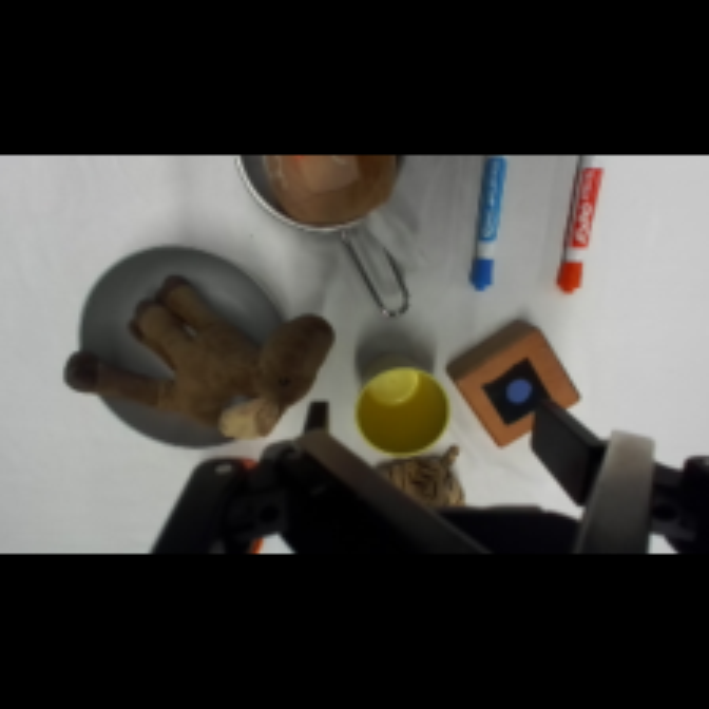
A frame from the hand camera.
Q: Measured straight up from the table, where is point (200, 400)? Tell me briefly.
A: Its height is 8.2 centimetres.
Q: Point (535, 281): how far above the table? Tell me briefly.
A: It's 0.0 centimetres up.
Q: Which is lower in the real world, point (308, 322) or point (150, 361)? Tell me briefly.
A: Point (150, 361) is lower.
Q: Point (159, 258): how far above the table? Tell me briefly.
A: It's 1.6 centimetres up.
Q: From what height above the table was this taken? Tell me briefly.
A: It's 37.7 centimetres up.
